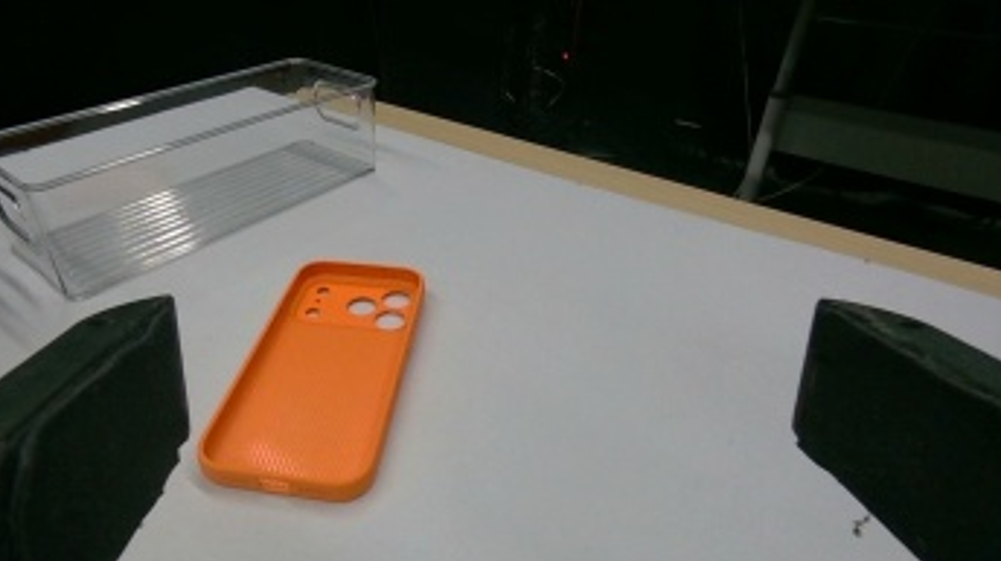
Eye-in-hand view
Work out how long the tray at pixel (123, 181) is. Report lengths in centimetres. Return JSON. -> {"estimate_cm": 25.7}
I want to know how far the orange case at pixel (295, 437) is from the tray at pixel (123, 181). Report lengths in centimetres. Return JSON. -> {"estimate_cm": 18.9}
